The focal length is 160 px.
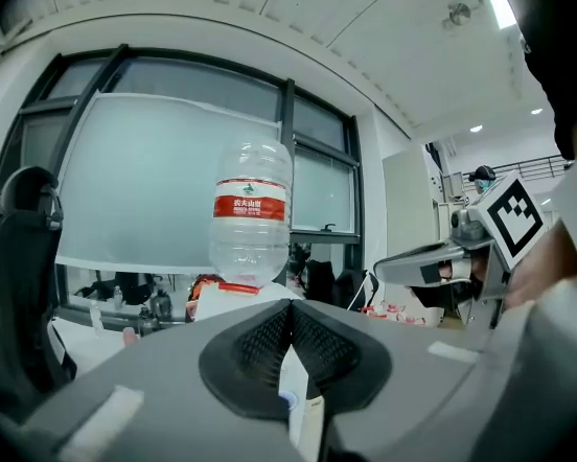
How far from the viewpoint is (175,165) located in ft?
2.660

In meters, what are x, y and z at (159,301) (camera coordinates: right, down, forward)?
(-0.855, 0.476, 0.833)

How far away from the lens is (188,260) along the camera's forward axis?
2.769 ft

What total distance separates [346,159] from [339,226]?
2.192 ft

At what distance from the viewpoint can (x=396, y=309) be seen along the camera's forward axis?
0.937 m

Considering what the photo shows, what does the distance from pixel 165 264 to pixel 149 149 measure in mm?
717

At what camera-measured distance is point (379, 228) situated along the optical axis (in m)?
1.319

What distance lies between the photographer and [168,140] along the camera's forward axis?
0.781 meters

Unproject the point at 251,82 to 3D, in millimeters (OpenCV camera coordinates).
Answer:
(-341, -1361, 1093)

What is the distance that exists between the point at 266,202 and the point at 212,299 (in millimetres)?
280

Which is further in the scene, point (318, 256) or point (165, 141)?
point (318, 256)

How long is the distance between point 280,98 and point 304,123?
334 mm

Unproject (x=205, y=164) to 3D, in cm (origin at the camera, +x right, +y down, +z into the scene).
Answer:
(-53.7, -42.7, 90.4)

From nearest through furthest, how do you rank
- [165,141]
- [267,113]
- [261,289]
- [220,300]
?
1. [220,300]
2. [261,289]
3. [165,141]
4. [267,113]

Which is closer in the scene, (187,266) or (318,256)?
(187,266)

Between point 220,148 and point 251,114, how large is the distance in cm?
44.4

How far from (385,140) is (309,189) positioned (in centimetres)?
111.4

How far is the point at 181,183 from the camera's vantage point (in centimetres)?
83.3

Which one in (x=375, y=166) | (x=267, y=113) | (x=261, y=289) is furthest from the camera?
(x=375, y=166)

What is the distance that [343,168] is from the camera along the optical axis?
150.1cm

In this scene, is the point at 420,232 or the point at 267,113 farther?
the point at 267,113

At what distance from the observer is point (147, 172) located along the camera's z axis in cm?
72.8

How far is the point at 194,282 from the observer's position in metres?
0.843
